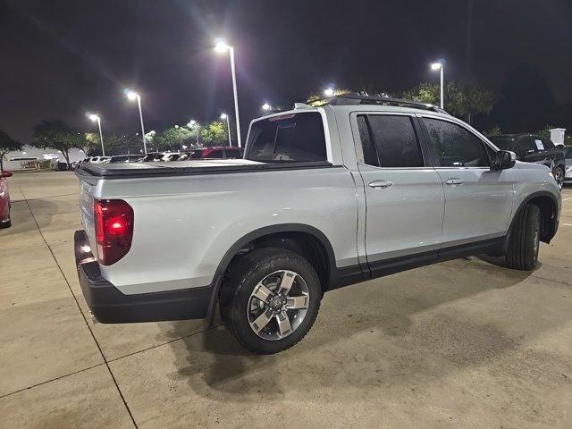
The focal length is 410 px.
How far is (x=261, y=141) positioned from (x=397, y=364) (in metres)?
2.65

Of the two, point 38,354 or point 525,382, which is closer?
point 525,382

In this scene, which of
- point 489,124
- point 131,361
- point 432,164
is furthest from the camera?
point 489,124

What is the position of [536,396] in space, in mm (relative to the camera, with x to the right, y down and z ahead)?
(1493, 1084, 2438)

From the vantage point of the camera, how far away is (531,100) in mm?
51844

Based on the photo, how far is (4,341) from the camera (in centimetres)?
336

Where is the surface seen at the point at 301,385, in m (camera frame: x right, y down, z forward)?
(0.10, 1.10, 2.63)

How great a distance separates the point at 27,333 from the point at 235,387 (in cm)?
207

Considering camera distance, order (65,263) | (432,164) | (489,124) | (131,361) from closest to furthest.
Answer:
(131,361)
(432,164)
(65,263)
(489,124)

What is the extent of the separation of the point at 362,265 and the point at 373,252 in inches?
5.6

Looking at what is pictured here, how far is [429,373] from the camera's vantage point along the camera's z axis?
2713 millimetres

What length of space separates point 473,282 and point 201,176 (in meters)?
3.22

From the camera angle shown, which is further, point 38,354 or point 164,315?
point 38,354

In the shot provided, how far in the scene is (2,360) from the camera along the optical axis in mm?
3066

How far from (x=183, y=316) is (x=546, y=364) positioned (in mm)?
2455

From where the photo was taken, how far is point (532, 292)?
4.02m

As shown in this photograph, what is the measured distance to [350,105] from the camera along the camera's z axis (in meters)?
3.40

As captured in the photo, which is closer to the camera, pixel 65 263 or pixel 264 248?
pixel 264 248

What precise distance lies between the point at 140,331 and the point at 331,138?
228 centimetres

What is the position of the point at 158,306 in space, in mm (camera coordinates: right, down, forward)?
(-795, 572, 2553)

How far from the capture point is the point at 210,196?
8.50 ft

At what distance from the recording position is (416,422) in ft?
7.41

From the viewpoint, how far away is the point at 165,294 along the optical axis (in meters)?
2.56
